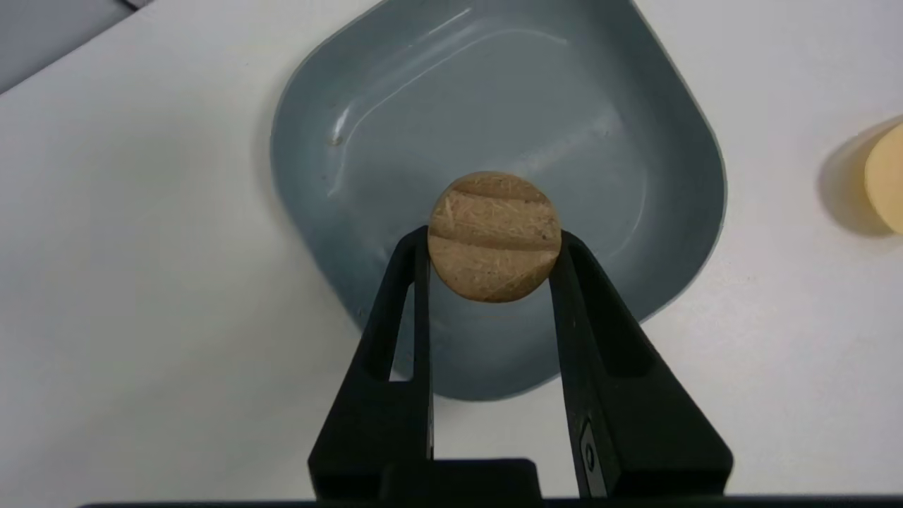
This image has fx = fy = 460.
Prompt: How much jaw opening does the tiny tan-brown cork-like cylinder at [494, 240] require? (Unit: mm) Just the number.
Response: 34

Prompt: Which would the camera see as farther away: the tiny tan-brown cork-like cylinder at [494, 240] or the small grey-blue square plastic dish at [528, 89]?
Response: small grey-blue square plastic dish

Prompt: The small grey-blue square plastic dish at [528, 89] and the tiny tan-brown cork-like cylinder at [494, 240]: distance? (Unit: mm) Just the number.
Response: 88

